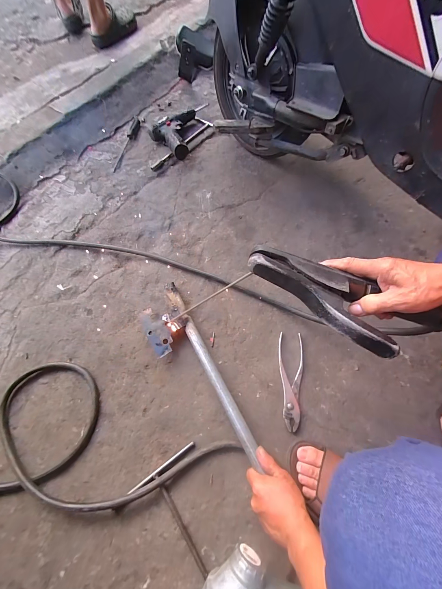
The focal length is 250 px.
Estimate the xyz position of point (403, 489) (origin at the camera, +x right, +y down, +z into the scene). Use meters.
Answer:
(0.098, 0.104, 0.132)

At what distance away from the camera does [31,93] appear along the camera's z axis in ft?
3.002

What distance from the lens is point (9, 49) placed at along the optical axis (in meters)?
1.105

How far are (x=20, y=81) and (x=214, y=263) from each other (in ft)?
3.746

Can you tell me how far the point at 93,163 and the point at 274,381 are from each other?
0.854 metres

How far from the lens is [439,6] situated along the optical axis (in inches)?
11.98

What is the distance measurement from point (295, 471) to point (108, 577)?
0.355 m

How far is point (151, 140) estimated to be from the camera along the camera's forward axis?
827mm

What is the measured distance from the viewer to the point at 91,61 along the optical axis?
979 millimetres

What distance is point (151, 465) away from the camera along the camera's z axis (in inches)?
18.30

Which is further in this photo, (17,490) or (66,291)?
(66,291)

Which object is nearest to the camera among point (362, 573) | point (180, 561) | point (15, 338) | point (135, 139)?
point (362, 573)

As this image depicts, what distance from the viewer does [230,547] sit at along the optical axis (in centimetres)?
42.0

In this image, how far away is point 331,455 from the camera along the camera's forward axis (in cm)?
43.8

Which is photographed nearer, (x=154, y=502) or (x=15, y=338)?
(x=154, y=502)

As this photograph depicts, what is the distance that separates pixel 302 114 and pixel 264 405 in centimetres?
61.3

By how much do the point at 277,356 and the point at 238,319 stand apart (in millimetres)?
117

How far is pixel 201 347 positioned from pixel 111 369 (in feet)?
0.670

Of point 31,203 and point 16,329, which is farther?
point 31,203

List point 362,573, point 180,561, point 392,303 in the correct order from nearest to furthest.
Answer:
point 362,573 < point 392,303 < point 180,561

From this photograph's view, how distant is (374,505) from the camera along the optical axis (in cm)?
13.7

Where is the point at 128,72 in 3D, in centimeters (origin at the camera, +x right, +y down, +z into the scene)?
(-33.7, -80.8, 89.5)

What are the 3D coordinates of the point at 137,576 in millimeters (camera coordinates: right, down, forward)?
(-139, 469, 409)
